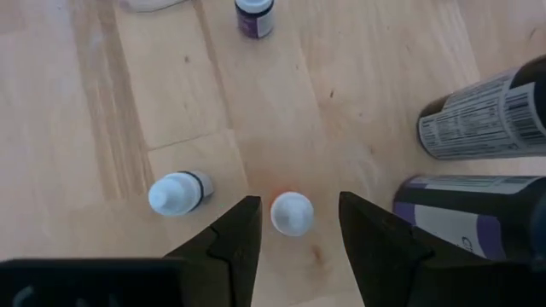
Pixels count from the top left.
A crop window starts centred on the image; to bring it closer to the small dark-bodied bottle at pixel <482, 123>, should it slide left or right?
=> Right
Would shifting the gripper slightly rightward, as seen by the camera, bring it nearer to the small dark-bodied bottle at pixel <482, 123>?
=> Yes
After a quarter turn clockwise of the image, which of the small white-capped bottle at pixel <179, 191> or the small dark-bodied bottle at pixel <482, 123> lies closer to the right edge?
=> The small dark-bodied bottle
Which direction in the picture, left or right, would the small white-capped bottle at pixel <179, 191> travel if it were pushed directly away from the gripper?
=> Left
